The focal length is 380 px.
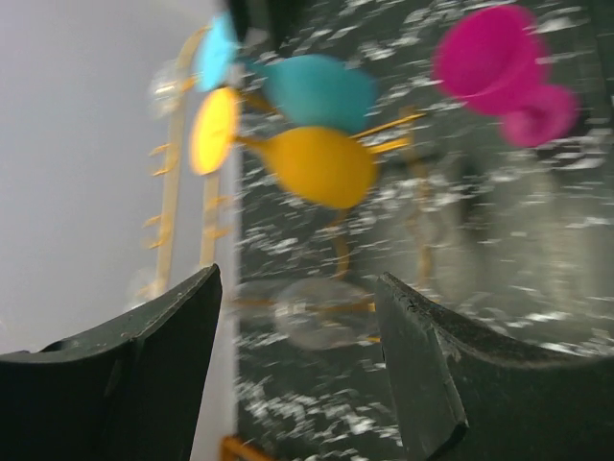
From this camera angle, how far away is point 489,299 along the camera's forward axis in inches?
17.93

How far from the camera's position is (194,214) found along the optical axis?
0.86 metres

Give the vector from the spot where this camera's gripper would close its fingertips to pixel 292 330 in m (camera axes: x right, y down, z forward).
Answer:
(-0.005, 0.069, 0.188)

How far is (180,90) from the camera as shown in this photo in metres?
0.40

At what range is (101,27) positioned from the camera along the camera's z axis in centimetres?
78.5

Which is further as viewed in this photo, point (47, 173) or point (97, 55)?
point (97, 55)

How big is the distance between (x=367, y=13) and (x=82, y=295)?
730mm

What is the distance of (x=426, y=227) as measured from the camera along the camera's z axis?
532mm

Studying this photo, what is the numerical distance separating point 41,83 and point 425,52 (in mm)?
686

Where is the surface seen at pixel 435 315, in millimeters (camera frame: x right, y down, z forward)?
(35, 21, 98)

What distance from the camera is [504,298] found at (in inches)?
17.47

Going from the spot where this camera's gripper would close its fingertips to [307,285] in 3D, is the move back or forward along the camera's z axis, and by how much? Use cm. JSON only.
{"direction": "forward", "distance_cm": 22.0}

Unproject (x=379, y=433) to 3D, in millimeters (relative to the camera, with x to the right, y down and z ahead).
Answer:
(115, 290, 541)

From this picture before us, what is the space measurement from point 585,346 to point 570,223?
12.9cm

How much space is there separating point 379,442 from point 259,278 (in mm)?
392

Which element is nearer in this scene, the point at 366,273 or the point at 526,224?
the point at 526,224

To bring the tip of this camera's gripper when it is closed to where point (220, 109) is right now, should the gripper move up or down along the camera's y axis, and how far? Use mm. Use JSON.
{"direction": "up", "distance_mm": 125}

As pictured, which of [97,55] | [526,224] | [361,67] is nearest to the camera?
[526,224]

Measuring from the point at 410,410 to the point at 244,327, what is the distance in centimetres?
75.2

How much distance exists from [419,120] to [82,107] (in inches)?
25.12

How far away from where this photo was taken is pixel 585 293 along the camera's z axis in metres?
0.39

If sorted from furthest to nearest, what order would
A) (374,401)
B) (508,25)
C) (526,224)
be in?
(374,401)
(526,224)
(508,25)

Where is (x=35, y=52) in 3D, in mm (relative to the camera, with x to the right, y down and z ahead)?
(-494, -338, 695)

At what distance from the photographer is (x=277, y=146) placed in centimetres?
35.7

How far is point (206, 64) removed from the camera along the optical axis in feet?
1.17

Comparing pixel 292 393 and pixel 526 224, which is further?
pixel 292 393

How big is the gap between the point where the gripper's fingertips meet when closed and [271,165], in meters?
0.24
